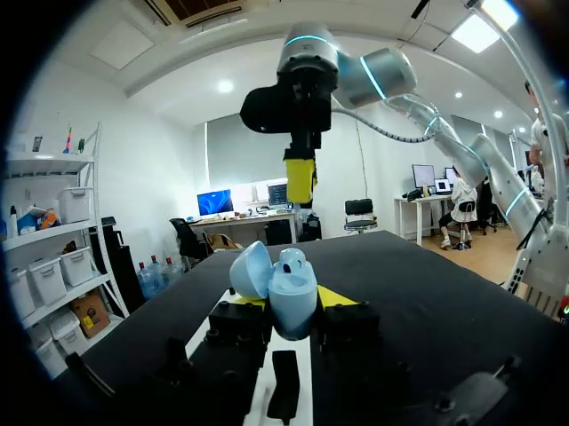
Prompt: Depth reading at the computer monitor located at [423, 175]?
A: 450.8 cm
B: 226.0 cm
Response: B

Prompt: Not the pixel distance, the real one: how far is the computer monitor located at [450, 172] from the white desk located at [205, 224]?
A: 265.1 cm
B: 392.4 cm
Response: B

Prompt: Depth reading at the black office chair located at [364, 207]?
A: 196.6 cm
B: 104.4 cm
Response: A

